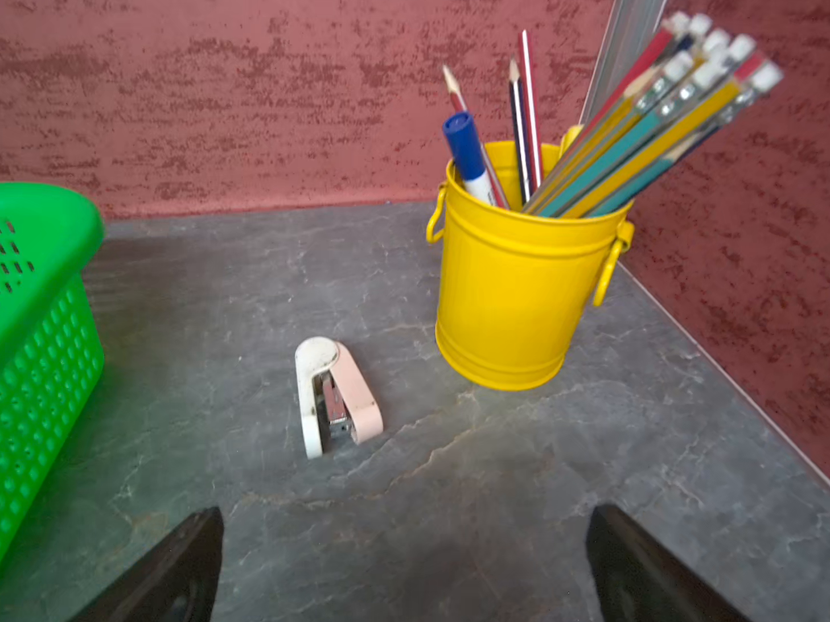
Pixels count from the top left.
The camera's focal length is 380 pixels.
Can you tell me how I should move the hand, sideways, vertically and forward or back, to get to the yellow pencil bucket located at 516,286?
Right 5.8 cm / up 1.3 cm / forward 11.8 cm.

Distance the end effector must still advance to draw even with the small pink-and-white stapler located at 335,395?
11.2 cm.

Does the extended centerline of the gripper come within 4.2 cm of the small pink-and-white stapler located at 335,395?
No.

